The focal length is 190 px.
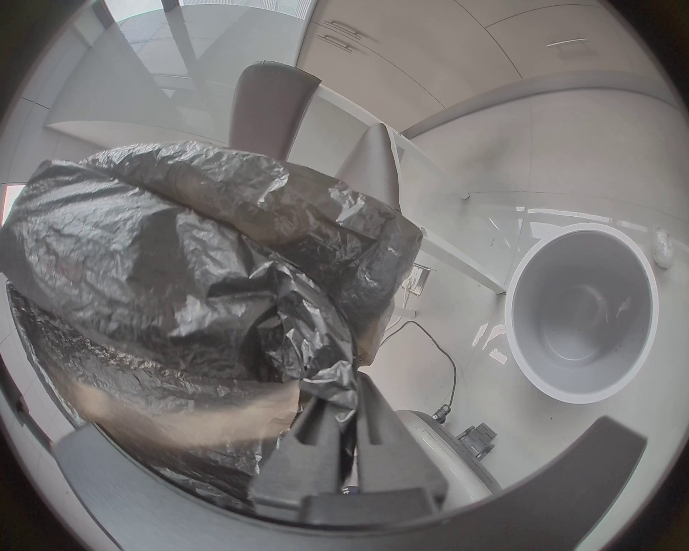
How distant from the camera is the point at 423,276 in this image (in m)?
0.690

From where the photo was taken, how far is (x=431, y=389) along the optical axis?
0.513m

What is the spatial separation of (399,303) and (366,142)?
0.623 m

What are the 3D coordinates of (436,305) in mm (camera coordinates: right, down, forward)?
(322, 102, 605)

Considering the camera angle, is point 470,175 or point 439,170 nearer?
point 439,170

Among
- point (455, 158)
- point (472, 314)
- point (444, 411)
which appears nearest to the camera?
point (444, 411)

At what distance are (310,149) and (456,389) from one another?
117.6 centimetres

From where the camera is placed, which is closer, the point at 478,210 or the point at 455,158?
the point at 478,210

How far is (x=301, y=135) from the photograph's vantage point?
0.801m

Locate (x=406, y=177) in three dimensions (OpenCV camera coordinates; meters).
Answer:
(0.351, -0.560, 0.948)

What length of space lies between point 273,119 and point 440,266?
702 mm

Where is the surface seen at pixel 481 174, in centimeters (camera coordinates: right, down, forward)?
(50.2, -37.3, 53.1)

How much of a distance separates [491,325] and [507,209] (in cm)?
35.2

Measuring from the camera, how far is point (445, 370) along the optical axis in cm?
49.5

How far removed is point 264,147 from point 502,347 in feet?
2.821

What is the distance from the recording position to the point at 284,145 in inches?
17.67

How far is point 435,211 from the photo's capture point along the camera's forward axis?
711 millimetres

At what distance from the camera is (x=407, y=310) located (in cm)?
66.4

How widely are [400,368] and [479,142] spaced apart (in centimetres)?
95.8

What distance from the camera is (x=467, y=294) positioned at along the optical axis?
0.511 metres

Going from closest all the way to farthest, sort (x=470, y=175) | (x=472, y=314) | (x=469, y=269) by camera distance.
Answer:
(x=469, y=269) < (x=472, y=314) < (x=470, y=175)

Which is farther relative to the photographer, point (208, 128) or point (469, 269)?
point (208, 128)

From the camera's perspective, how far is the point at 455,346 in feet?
1.621
